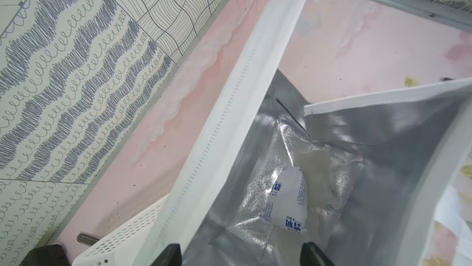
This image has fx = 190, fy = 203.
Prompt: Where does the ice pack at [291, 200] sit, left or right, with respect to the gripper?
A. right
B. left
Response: A. right

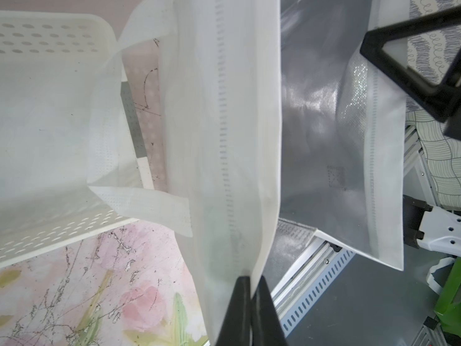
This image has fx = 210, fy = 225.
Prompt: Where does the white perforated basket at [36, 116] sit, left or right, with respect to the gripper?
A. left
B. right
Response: A. left

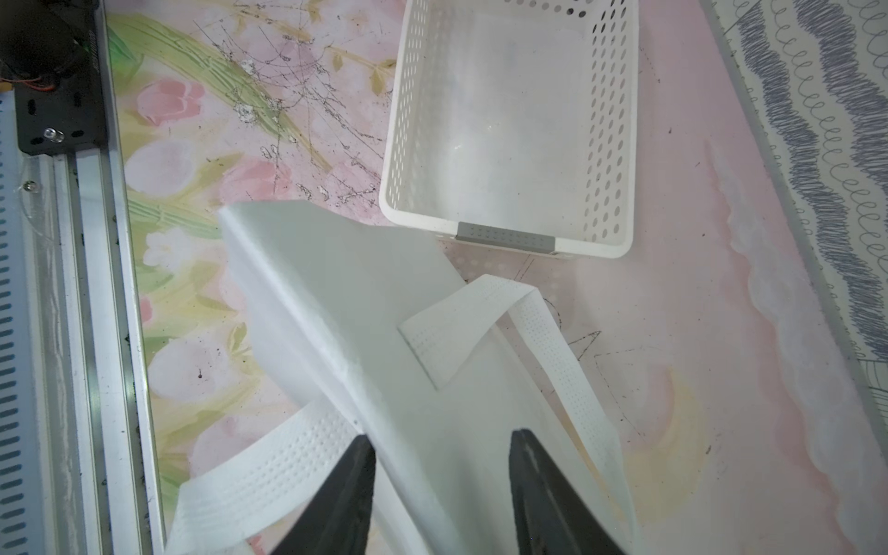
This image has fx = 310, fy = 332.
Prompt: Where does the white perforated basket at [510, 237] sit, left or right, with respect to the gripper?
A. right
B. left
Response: A. right

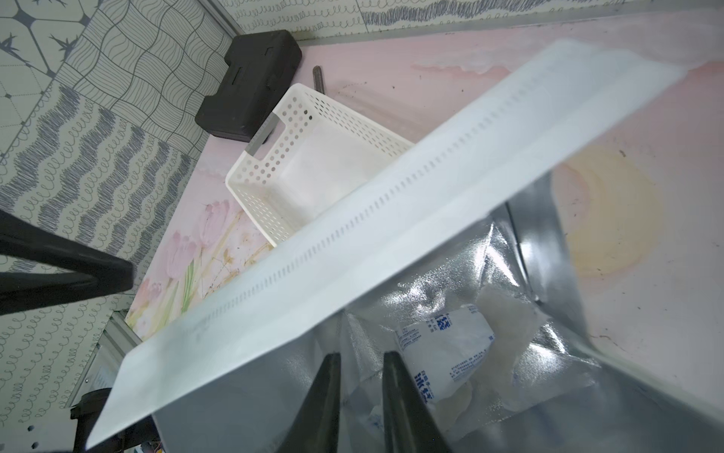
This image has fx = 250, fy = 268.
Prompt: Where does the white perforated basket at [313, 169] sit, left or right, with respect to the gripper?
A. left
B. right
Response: A. left

